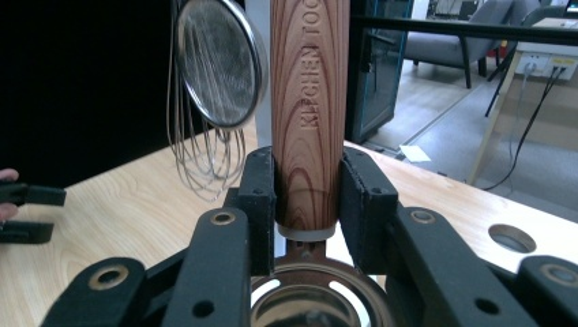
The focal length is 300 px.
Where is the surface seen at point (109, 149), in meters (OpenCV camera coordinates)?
(-0.647, -0.051, 1.068)

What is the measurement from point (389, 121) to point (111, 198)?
6.945 feet

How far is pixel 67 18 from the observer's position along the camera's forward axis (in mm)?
860

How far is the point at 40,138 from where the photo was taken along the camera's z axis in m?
0.905

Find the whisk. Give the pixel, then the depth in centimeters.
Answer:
(201, 164), 53.8 centimeters

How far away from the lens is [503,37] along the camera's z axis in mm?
872

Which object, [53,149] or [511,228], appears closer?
[511,228]

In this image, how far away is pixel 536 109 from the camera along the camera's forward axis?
46.98 inches

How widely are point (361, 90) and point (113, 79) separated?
118.5 centimetres

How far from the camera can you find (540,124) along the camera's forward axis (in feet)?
4.019

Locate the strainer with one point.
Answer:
[218,61]

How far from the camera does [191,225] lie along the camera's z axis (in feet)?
1.308

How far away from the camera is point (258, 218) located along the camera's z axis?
76 mm

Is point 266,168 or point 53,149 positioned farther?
point 53,149

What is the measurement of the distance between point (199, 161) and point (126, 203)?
0.146 meters

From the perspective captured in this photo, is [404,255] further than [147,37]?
No

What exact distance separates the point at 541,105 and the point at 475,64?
2.359 metres

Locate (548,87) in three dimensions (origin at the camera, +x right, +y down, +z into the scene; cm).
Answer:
(100.9, -29.2, 114.0)

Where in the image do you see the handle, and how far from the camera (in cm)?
(310,102), 8.9 cm

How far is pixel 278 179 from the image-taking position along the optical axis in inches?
3.83
